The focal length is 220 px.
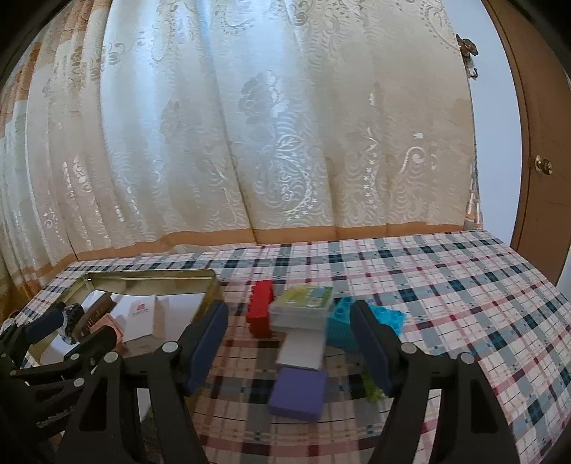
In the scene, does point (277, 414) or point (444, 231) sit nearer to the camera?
point (277, 414)

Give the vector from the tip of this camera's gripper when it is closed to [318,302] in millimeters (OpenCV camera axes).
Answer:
(26, 14, 59)

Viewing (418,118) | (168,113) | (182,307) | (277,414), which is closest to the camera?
(277,414)

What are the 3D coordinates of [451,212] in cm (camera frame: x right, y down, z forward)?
(33.2, -6.8, 35.2)

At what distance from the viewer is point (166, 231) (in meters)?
0.424

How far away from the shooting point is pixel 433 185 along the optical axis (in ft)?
1.070

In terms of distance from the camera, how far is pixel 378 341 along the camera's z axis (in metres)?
0.077

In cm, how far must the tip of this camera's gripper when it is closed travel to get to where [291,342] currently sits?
7.1

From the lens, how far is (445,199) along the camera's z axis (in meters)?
0.339

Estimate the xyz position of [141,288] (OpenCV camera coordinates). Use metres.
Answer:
(-0.218, 0.063, 0.269)

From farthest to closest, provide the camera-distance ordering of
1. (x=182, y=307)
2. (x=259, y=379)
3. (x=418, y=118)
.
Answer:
1. (x=418, y=118)
2. (x=182, y=307)
3. (x=259, y=379)

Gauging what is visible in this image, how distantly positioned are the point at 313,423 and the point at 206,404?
0.090 meters

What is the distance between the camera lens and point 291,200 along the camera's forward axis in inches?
14.38

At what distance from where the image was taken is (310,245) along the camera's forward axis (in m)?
0.387

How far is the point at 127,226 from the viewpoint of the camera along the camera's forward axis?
391 millimetres

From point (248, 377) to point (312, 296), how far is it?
0.099 m

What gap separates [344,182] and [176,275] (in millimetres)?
296

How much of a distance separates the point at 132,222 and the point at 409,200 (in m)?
0.554

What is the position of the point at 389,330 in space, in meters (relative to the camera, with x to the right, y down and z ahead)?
(0.044, 0.036, 0.082)

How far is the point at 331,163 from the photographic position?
0.340 meters

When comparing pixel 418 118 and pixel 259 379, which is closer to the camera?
pixel 259 379

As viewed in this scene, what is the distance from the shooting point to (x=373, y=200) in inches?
14.03

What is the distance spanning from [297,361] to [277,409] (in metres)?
0.045

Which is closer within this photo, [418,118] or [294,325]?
[294,325]

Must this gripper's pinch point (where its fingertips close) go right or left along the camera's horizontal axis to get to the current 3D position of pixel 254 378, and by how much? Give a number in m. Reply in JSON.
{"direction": "left", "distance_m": 0.030}

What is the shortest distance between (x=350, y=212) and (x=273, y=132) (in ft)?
0.618

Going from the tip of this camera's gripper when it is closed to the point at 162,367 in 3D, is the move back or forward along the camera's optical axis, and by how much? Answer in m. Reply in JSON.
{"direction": "back", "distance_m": 0.071}
